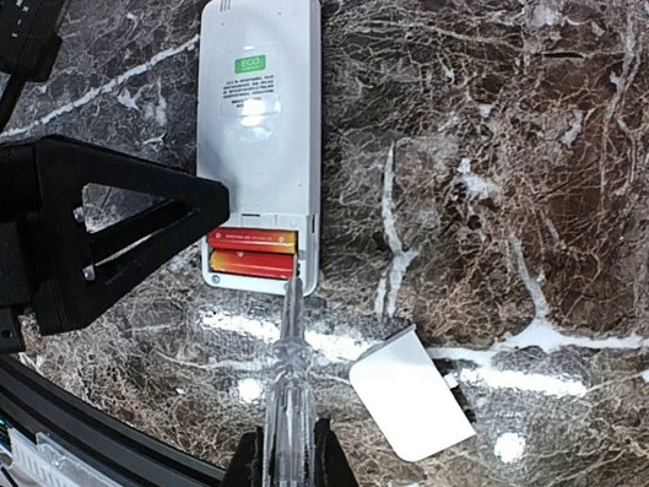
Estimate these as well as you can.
Input: Not the pixel distance, the real one: how far is pixel [466, 466] from pixel [12, 429] (inches)?
Output: 14.9 inches
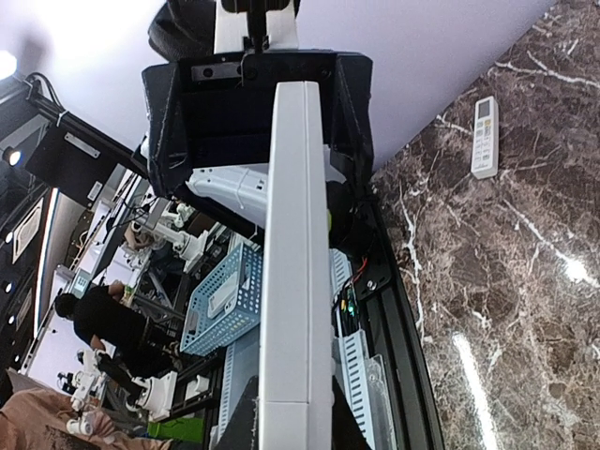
Input: Not the pixel distance, the real one: how far is pixel [492, 396] from pixel [175, 13] (inches)?
Output: 17.2 inches
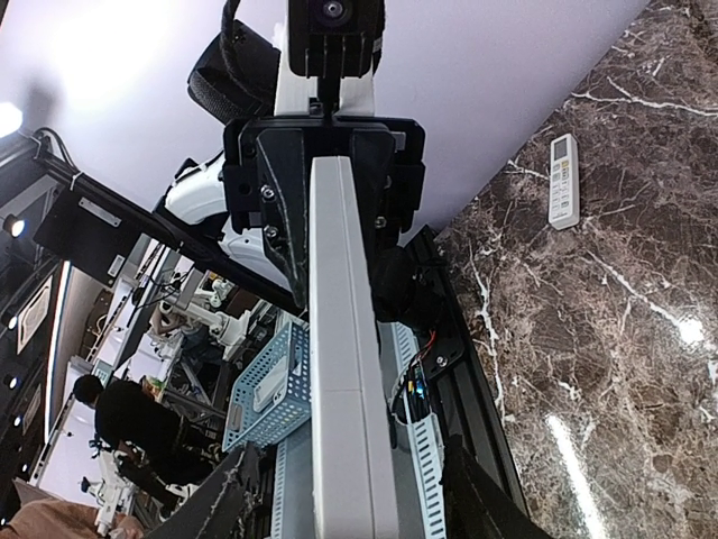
Input: Not the pixel distance, the real one: how far is pixel [167, 99] from pixel [49, 173] (inches)?
Output: 11.6 inches
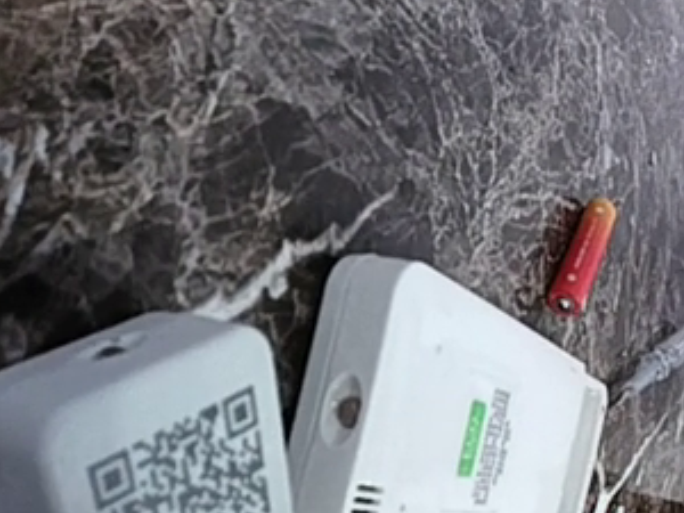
Input: Not the pixel distance, the real one: how far is pixel [108, 119] from pixel [297, 505] (inches)?
Output: 2.6 inches
